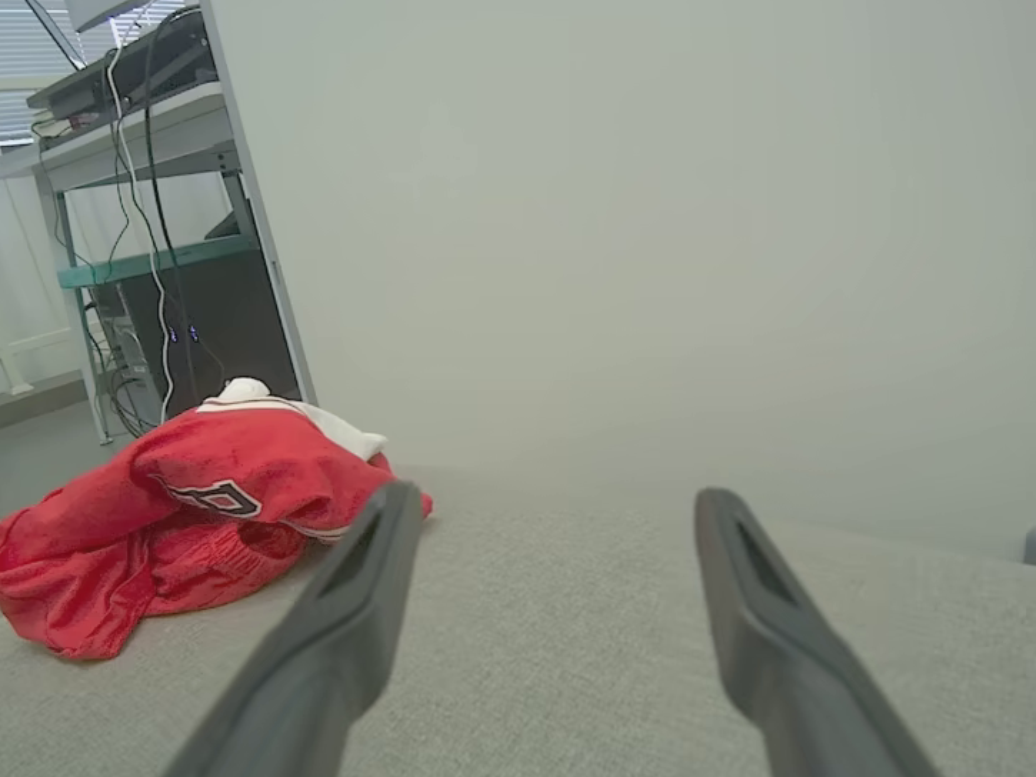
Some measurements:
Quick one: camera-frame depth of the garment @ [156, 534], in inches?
Approximately 16.4 inches
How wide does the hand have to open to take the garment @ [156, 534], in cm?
Approximately 10.4 centimetres
